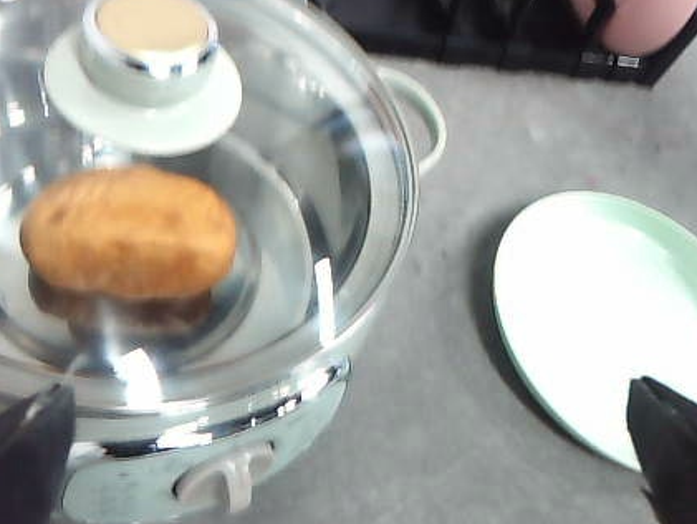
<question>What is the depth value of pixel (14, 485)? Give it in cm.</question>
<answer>around 9.5 cm</answer>
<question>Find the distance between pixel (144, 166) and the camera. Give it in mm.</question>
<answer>around 350 mm</answer>
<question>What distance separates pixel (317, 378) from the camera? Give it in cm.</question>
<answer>around 28.9 cm</answer>
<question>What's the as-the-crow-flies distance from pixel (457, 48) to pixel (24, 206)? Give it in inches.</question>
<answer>around 14.2 in</answer>
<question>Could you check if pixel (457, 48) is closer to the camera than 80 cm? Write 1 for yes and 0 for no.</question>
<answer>1</answer>
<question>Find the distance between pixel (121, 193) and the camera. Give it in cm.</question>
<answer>around 33.3 cm</answer>
